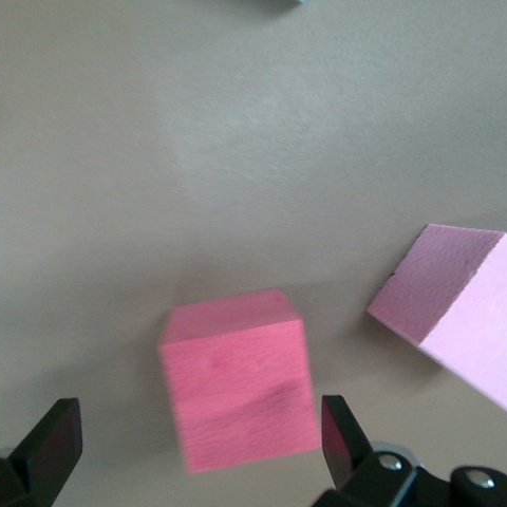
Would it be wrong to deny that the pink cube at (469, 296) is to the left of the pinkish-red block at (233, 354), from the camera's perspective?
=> no
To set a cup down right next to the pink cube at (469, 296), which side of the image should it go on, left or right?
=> right
